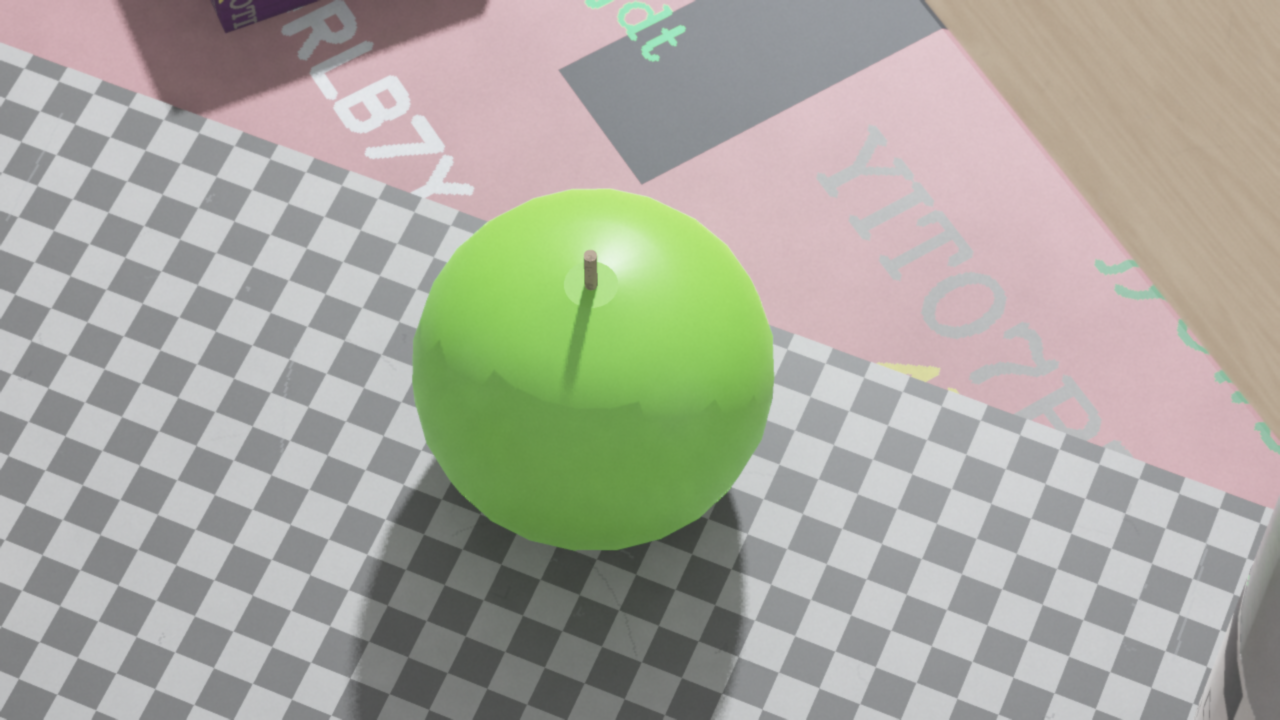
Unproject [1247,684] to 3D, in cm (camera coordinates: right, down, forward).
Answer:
(8.5, 4.5, 44.8)

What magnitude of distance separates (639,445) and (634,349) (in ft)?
0.057

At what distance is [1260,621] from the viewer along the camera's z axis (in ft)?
1.435

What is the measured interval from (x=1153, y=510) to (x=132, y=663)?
0.657ft

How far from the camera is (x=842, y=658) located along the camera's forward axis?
0.614 meters

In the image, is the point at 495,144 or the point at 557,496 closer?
the point at 557,496

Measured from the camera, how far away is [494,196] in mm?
668

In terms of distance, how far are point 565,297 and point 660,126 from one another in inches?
4.12

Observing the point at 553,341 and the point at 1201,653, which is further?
the point at 1201,653

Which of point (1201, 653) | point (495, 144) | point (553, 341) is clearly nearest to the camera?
point (553, 341)

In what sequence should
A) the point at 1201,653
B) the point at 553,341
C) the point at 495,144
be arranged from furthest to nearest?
the point at 495,144, the point at 1201,653, the point at 553,341

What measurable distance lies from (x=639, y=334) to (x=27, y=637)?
0.136 metres

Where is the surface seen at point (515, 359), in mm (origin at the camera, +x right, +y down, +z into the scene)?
(-22, 0, 579)

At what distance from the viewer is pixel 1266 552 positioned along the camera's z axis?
436mm

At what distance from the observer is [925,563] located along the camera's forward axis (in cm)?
62.4

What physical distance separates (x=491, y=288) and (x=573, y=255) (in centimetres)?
1.6

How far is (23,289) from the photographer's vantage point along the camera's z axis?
655 millimetres

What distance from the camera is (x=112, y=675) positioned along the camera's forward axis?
2.011 ft

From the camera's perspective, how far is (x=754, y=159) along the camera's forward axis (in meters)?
0.672

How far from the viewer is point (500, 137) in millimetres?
675

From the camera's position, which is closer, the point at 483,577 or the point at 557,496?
the point at 557,496

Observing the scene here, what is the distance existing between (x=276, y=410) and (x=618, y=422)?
0.307ft

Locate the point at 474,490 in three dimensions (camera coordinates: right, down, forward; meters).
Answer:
(-0.031, 0.024, 0.596)
